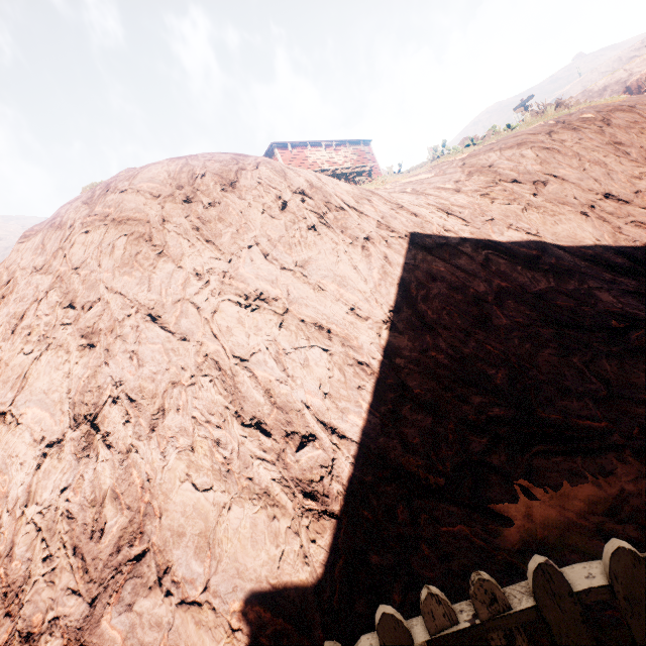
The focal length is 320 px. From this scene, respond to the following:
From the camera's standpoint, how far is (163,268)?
16.9 feet

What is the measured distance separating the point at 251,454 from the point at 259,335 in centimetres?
151

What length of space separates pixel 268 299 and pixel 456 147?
7498 mm

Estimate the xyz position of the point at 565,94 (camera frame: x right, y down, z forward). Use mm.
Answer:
(55146, -51936, 73375)

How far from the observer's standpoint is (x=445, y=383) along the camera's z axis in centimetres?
378

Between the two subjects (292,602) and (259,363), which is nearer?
(292,602)

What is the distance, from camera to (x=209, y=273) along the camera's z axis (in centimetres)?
497

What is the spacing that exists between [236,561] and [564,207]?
7.59 metres

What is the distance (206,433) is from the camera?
138 inches

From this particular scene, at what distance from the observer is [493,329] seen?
169 inches

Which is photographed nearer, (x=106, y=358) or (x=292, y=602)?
(x=292, y=602)

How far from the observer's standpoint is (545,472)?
284 centimetres

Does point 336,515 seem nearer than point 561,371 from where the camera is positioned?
Yes

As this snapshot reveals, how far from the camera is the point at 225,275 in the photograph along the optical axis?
491cm

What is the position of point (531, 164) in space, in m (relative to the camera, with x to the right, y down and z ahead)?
(4.45, -3.40, 6.90)

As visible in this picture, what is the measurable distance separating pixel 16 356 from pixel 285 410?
4388 millimetres

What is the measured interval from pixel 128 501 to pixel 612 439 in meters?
4.54

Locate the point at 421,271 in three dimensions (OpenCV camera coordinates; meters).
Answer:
(1.53, -0.81, 5.02)

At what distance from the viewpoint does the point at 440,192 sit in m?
6.87

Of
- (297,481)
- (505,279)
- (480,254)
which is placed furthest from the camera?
(480,254)

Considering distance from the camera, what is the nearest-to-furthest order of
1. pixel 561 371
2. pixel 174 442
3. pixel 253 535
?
pixel 253 535, pixel 174 442, pixel 561 371

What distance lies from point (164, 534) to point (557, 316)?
5.32 metres

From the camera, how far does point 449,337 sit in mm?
4230
